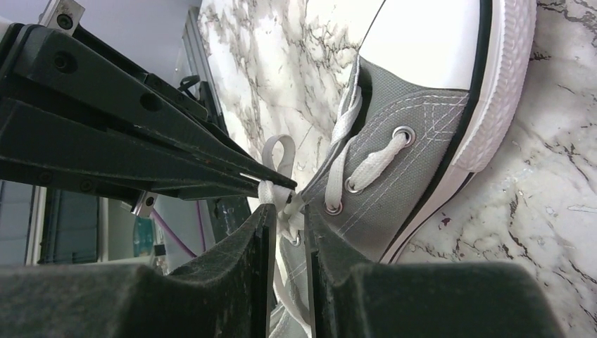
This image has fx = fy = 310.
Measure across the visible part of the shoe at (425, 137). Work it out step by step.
Physical size ≈ 7.2 cm
Endpoints: (347, 85), (476, 172)
Apparent size = sqrt((476 - 347)^2 + (172 - 85)^2) = 156 px
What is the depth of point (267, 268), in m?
0.114
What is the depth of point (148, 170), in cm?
13.6
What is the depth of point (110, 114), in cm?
12.7
